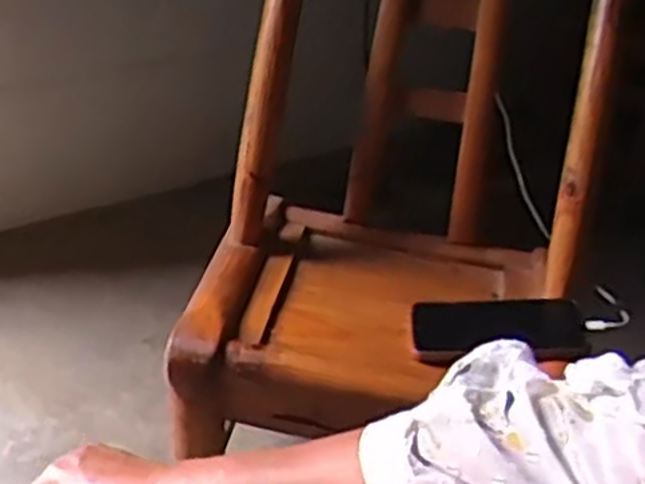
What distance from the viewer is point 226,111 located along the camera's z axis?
150.1 cm

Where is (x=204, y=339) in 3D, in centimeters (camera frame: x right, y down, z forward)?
(-10.8, 9.0, 81.9)

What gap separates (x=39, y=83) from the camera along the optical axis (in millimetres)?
1453

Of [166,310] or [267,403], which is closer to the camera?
[267,403]

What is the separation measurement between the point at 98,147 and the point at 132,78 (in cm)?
20.4

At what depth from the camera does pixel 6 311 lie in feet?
4.282

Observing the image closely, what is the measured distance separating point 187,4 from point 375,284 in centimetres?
58.3

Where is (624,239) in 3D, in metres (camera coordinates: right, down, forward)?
(0.538, -0.005, 1.577)

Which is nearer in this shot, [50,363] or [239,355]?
[239,355]

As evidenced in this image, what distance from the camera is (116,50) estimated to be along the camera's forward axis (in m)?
1.382

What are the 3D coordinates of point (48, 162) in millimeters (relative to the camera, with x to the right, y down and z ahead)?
(-497, -146, 1604)

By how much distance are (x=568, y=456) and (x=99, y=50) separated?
1166 millimetres

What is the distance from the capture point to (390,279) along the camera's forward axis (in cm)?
94.2

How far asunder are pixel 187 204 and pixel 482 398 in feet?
3.869

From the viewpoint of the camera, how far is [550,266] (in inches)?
34.79

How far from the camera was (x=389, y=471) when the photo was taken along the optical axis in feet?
1.473

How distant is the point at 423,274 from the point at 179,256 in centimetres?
62.1

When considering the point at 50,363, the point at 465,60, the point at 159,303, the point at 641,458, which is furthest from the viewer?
the point at 159,303

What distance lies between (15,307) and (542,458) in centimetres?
106.9

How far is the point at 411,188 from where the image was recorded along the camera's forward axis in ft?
5.125

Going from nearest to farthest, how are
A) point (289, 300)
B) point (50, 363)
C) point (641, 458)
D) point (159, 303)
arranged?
1. point (641, 458)
2. point (289, 300)
3. point (50, 363)
4. point (159, 303)

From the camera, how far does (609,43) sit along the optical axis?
2.833 feet
